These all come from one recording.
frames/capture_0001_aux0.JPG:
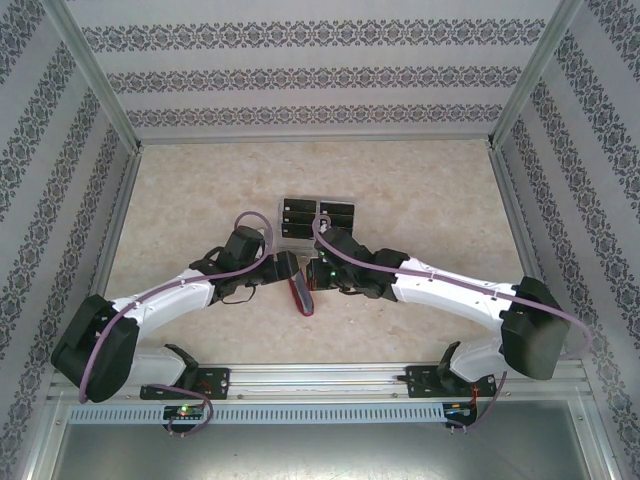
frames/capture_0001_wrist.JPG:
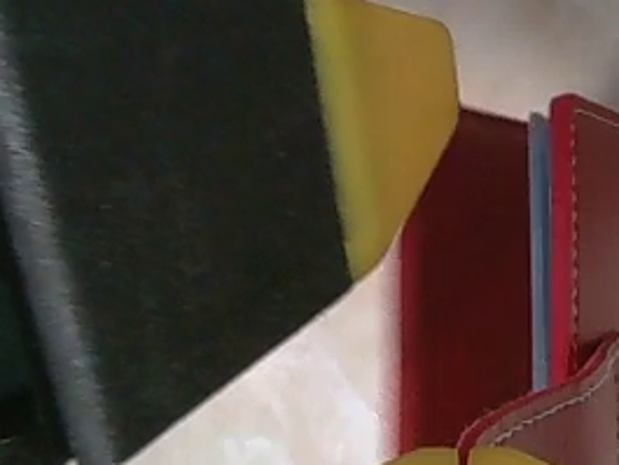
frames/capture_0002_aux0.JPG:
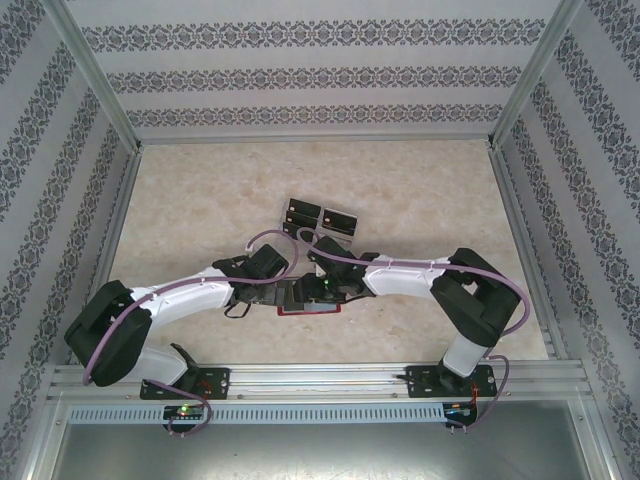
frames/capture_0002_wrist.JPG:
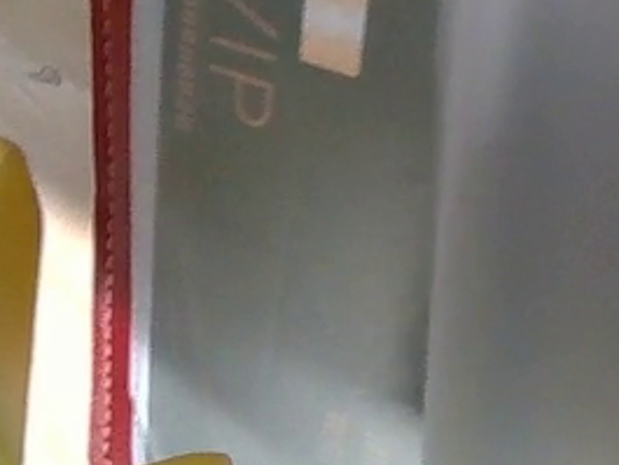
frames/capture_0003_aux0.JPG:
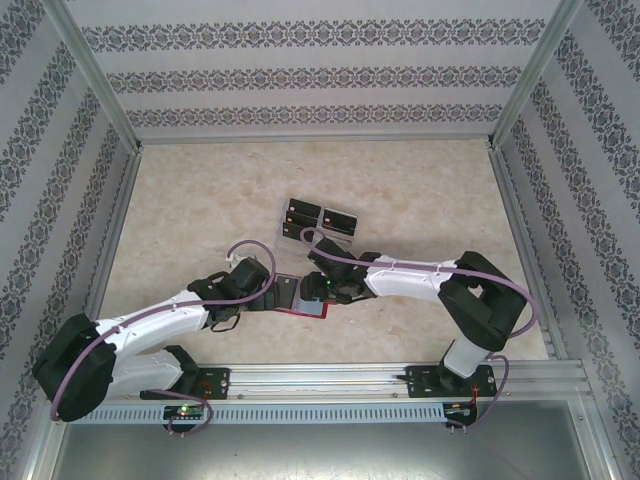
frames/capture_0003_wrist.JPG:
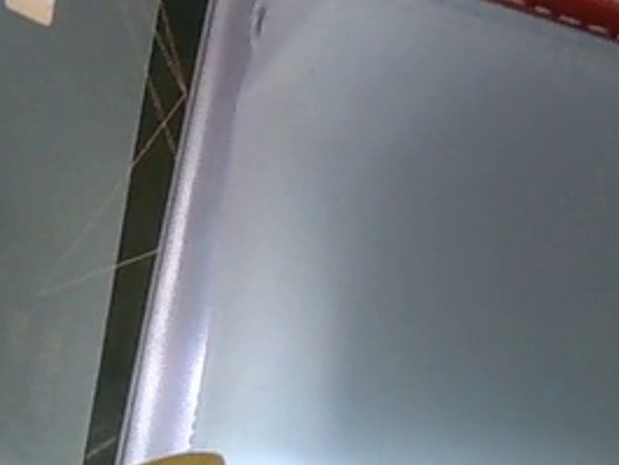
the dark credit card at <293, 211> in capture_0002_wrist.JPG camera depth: 11.9 cm.
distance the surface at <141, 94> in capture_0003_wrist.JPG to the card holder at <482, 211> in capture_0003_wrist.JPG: 4.9 cm.
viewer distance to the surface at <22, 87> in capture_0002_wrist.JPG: 15.6 cm.
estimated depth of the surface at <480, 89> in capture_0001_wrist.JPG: 22.7 cm.
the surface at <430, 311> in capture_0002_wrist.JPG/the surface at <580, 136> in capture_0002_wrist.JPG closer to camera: The surface at <580, 136> in capture_0002_wrist.JPG.
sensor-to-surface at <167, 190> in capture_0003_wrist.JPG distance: 12.5 cm.
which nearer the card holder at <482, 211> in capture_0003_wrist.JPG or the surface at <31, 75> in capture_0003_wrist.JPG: The card holder at <482, 211> in capture_0003_wrist.JPG.
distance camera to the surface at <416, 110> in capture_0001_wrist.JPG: 11.7 cm.
